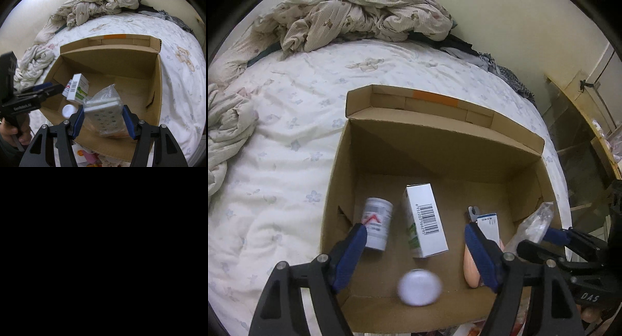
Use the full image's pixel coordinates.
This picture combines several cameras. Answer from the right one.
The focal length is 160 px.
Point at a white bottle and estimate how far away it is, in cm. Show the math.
Pixel: (377, 225)
Endpoints: (361, 221), (390, 226)
Size in the image = sqrt((390 - 361)^2 + (226 - 221)^2) = 29 px
True size ≈ 3.3 cm
Distance = focal length * true size / size in the image = 160 * 3.3 / 29 = 18.2 cm
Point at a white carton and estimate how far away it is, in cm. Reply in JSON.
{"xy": [428, 220], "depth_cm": 15.9}
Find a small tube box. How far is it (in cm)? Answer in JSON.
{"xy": [488, 228], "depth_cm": 18.3}
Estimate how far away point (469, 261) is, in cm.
18.1
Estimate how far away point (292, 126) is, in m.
0.221
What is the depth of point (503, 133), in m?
0.294
